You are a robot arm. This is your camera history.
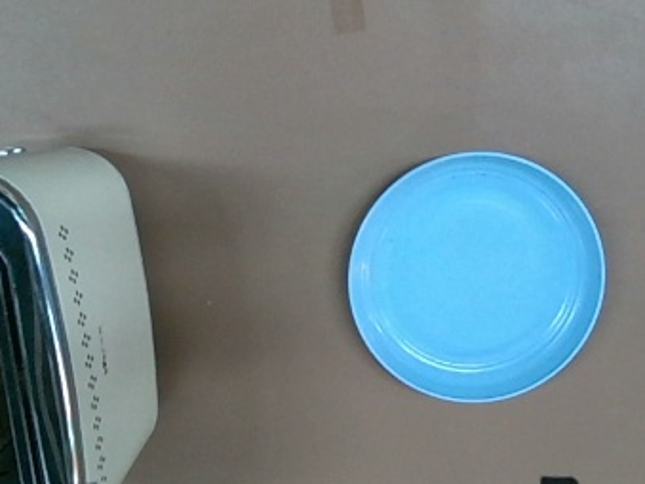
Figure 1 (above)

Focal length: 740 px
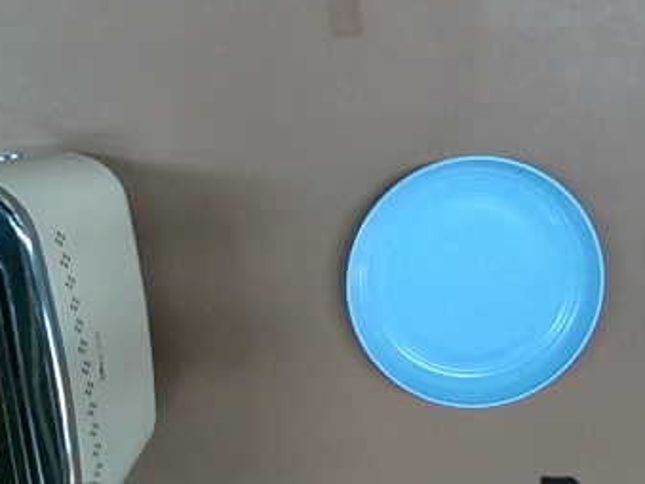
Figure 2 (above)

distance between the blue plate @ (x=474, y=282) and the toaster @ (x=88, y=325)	11 in
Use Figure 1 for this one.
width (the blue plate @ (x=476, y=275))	8 in
